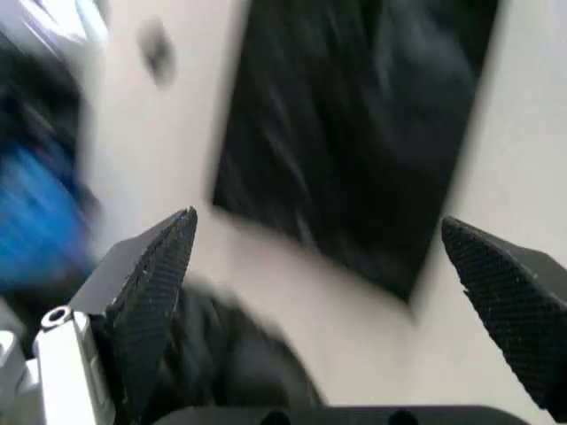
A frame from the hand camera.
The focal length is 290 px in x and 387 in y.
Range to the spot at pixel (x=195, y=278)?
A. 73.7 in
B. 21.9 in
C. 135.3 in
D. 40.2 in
B
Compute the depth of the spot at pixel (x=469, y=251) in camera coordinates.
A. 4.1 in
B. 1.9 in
A
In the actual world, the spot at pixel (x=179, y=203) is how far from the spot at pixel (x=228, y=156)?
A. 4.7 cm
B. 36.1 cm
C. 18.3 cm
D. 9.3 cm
C
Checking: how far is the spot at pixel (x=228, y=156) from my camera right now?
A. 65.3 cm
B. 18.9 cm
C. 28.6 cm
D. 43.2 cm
D
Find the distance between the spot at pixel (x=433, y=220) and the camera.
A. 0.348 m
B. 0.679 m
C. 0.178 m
A
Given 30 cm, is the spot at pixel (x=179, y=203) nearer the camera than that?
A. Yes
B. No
B
